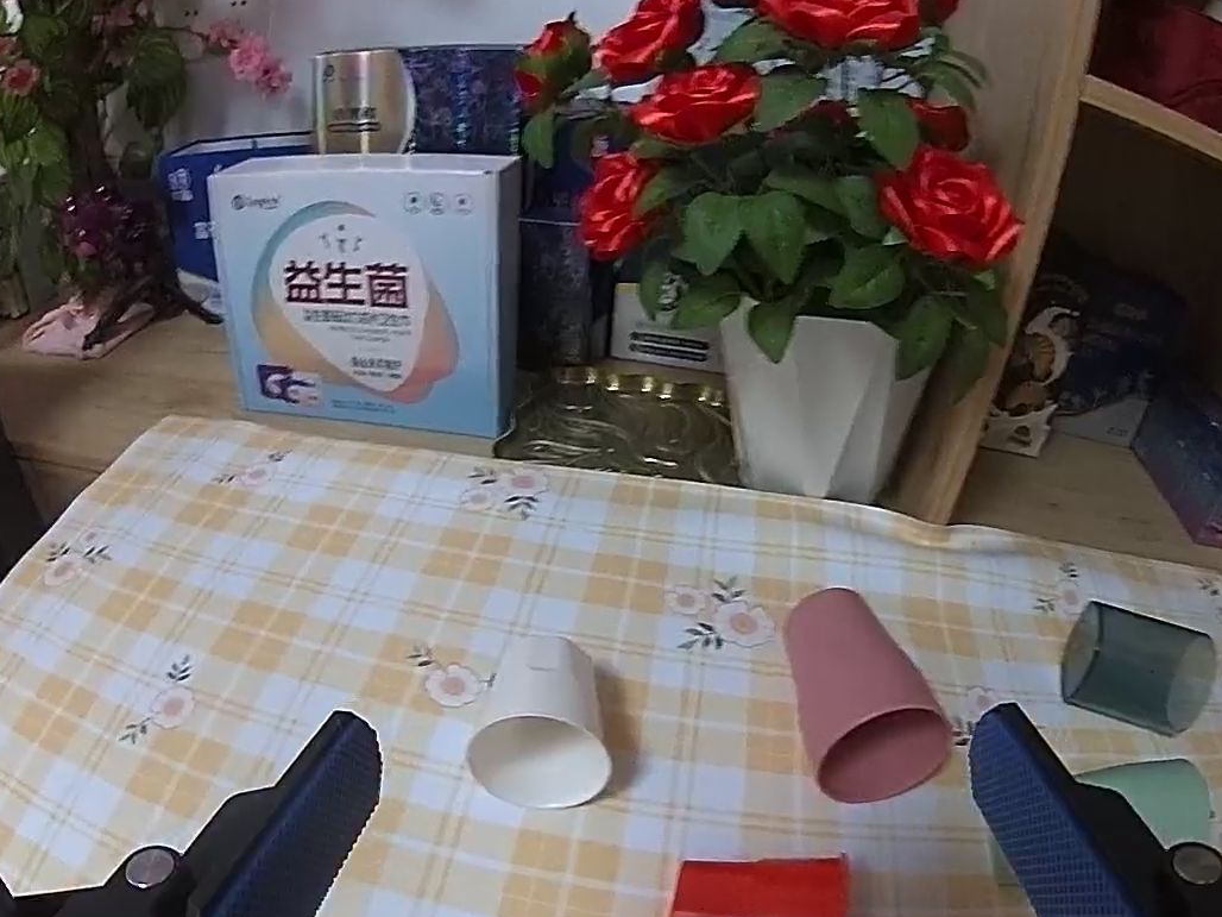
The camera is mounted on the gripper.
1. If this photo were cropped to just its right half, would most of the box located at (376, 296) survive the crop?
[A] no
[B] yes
A
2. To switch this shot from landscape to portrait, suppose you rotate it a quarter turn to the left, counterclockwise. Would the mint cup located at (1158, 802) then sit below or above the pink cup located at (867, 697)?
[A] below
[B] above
B
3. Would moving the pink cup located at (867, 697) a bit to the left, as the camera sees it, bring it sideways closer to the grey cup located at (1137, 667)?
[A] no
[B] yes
A
